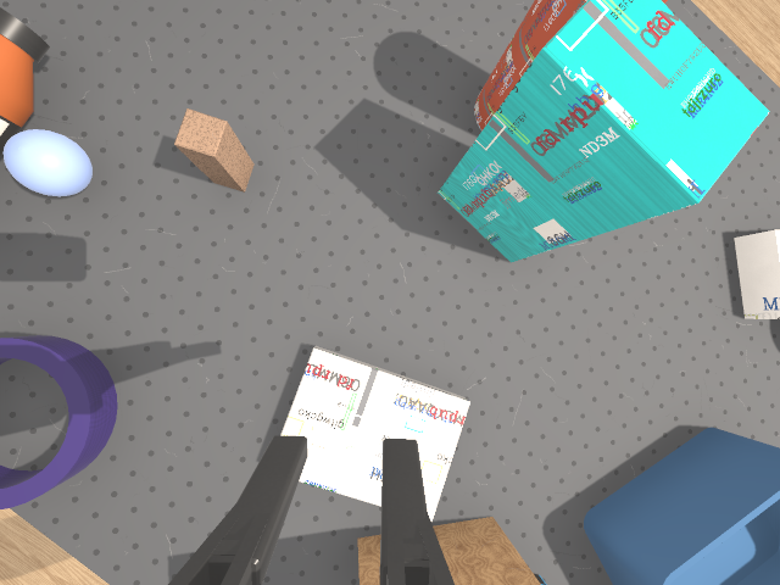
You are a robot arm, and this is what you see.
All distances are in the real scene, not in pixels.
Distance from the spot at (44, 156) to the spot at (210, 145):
10 cm
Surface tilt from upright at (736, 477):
0 deg
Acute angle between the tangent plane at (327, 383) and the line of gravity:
90 deg
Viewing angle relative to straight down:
8 deg
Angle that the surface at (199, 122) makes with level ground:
0 deg
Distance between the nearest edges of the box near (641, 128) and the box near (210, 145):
14 cm
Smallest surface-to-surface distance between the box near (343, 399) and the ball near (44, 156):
18 cm
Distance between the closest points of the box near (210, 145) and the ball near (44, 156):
7 cm
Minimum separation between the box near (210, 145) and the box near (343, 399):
12 cm
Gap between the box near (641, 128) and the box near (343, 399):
11 cm
